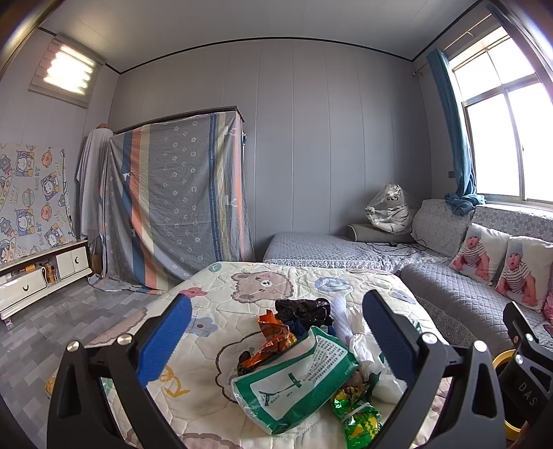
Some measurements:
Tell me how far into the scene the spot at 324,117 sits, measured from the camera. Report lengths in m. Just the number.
2.014
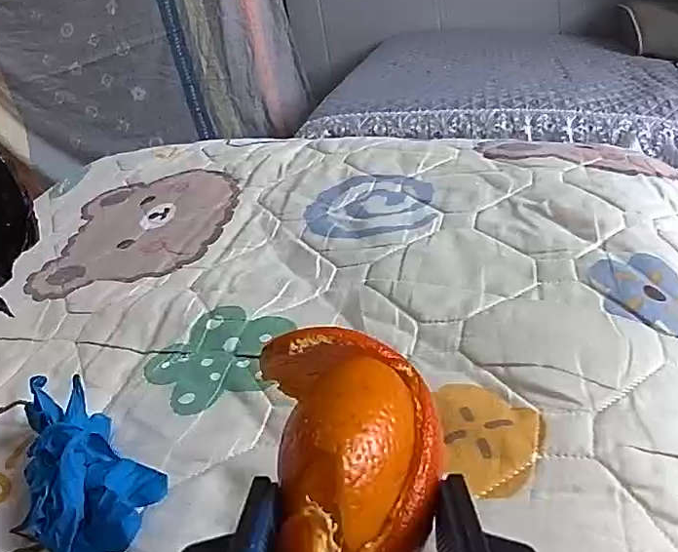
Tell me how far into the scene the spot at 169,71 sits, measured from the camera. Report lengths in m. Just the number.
1.574
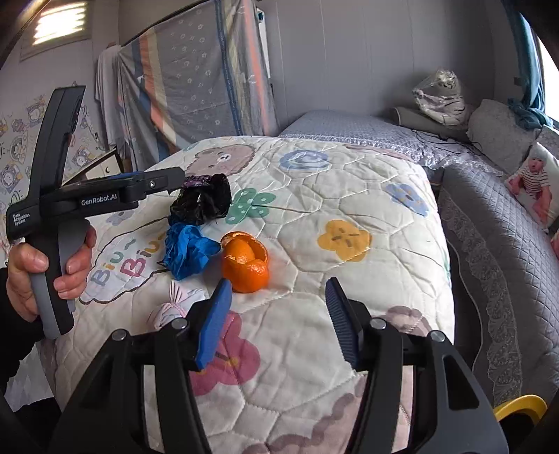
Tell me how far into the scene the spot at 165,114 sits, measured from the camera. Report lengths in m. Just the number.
1.548
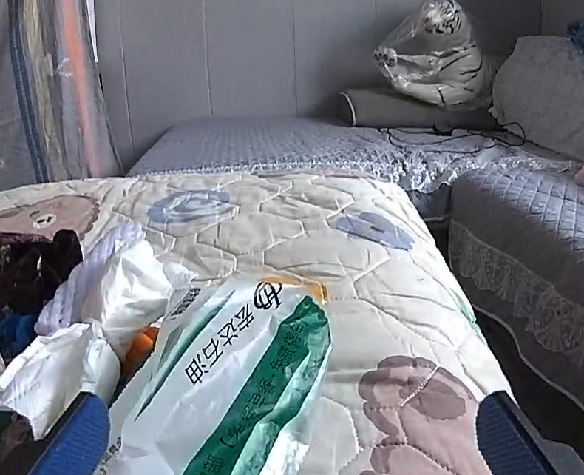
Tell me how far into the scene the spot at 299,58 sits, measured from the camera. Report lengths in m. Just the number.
1.997
